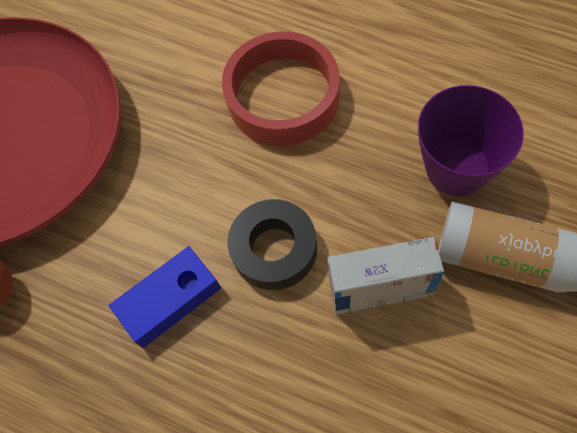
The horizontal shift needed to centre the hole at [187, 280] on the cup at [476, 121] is 215mm.
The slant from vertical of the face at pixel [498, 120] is 12°.
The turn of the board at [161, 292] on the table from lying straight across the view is 38°.
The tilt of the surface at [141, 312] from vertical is 90°.
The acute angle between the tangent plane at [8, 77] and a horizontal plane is 0°.
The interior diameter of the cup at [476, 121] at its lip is 69mm.
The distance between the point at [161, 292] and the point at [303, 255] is 99mm.
